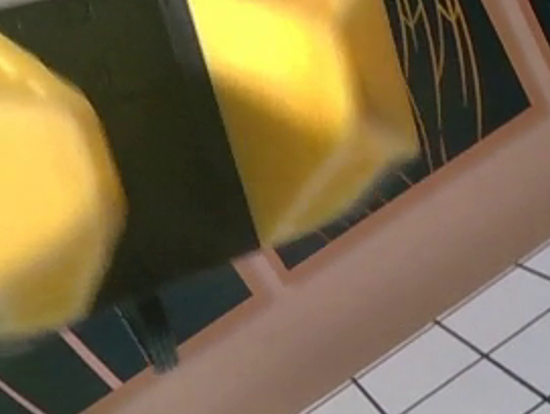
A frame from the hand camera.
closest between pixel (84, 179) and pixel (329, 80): Pixel (84, 179)
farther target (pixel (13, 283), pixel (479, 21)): Pixel (479, 21)
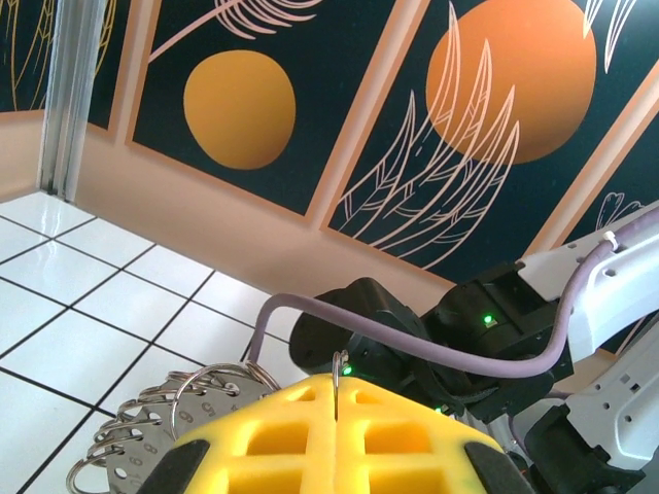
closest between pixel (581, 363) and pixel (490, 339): Pixel (490, 339)
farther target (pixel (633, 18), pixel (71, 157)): Pixel (71, 157)
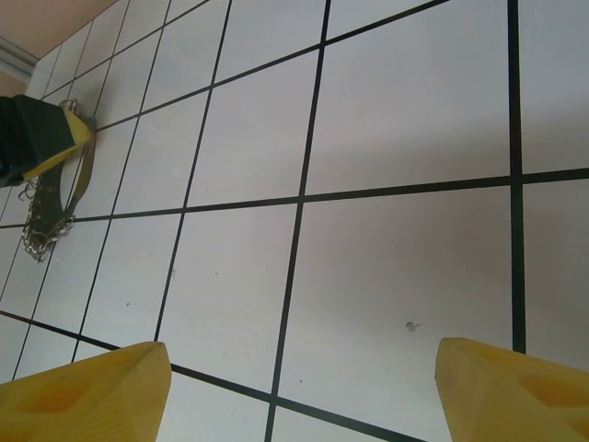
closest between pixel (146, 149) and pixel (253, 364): Pixel (253, 364)
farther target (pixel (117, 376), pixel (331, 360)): Pixel (331, 360)
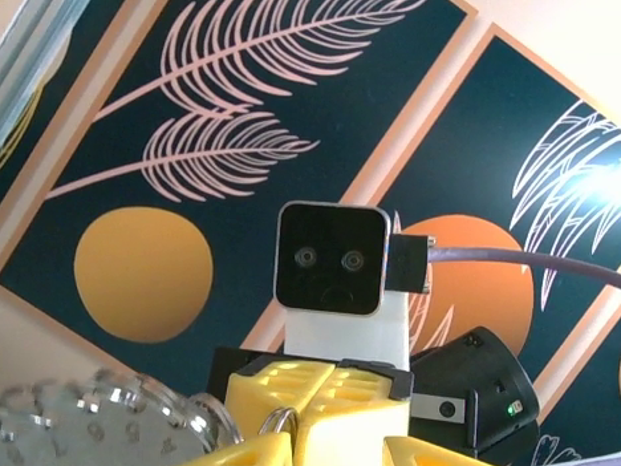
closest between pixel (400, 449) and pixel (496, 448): Pixel (400, 449)
